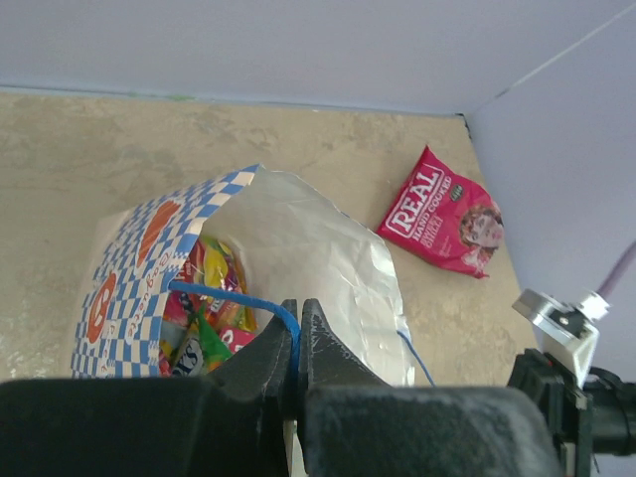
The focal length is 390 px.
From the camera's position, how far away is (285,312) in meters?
0.12

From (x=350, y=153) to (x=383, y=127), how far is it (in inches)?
4.39

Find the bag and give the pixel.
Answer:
(308, 238)

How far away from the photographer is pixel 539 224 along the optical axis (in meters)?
0.83

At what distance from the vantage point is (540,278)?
0.84 metres

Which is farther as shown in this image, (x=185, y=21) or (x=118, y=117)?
(x=118, y=117)

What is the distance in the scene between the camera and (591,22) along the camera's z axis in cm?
67.9

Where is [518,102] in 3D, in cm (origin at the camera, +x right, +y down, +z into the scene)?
(42.8, -30.5, 84.0)

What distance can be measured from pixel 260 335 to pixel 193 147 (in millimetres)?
501

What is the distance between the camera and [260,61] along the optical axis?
546 mm

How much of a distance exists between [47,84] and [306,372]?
0.56 meters

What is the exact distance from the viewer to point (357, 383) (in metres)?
0.07

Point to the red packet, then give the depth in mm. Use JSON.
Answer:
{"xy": [442, 211], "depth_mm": 671}

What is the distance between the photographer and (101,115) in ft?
1.63

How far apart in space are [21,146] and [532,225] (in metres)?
0.91

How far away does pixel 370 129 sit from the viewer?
0.73 m

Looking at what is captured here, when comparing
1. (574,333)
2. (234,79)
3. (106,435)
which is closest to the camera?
(106,435)

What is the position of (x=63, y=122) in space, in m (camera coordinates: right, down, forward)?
(-0.321, -0.147, 0.471)

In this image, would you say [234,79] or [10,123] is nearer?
[10,123]
